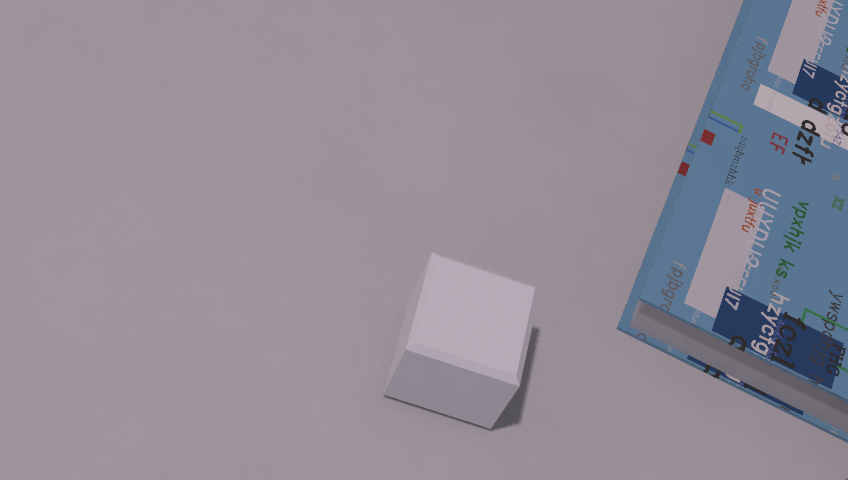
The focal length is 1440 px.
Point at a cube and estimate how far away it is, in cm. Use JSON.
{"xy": [463, 341], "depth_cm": 26.7}
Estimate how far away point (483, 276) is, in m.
0.28
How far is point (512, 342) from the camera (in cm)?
27.0
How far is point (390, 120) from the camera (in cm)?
31.8
